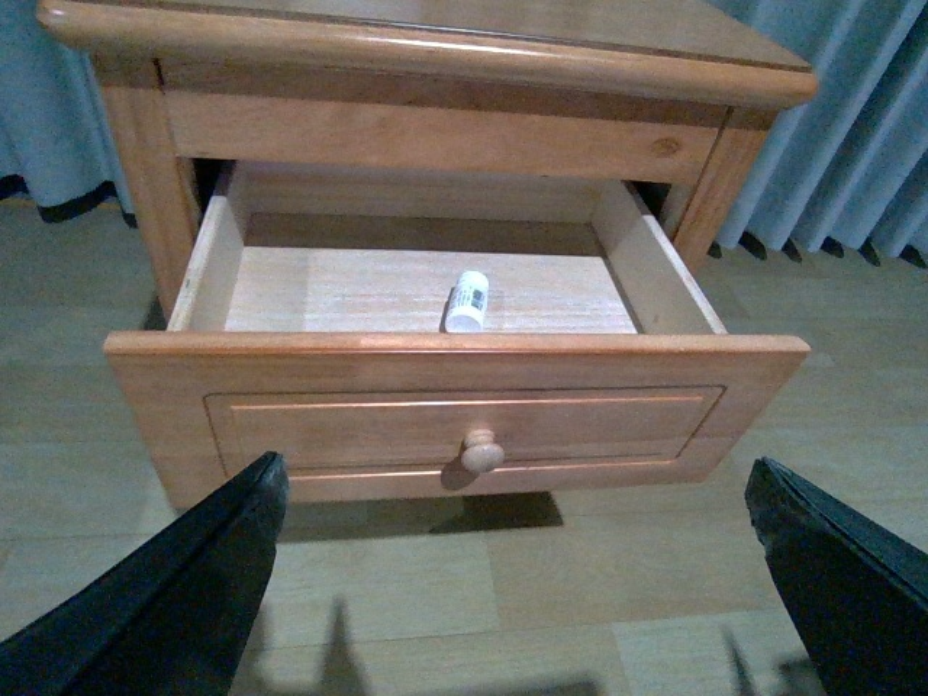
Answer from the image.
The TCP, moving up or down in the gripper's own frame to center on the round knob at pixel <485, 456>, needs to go 14 cm down.
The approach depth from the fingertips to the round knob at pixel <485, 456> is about 18 cm.
